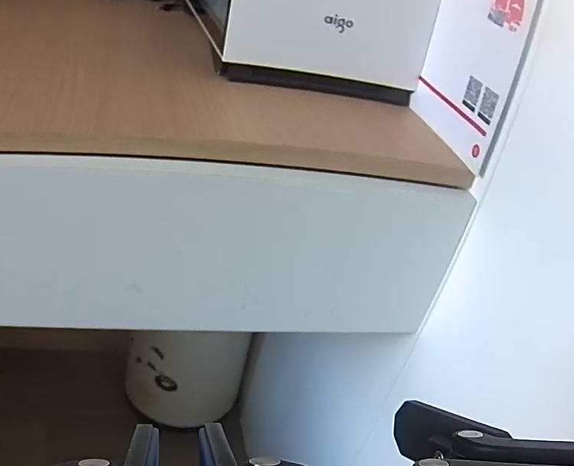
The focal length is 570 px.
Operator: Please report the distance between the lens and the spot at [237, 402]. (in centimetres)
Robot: 111.6 centimetres
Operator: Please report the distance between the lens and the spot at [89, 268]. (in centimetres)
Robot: 40.3 centimetres
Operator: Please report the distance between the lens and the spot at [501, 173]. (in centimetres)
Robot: 39.2 centimetres
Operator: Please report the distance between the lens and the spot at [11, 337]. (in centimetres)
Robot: 111.9 centimetres
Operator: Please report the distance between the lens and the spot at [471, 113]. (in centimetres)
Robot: 42.3 centimetres
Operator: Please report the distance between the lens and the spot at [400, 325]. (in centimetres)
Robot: 48.6 centimetres
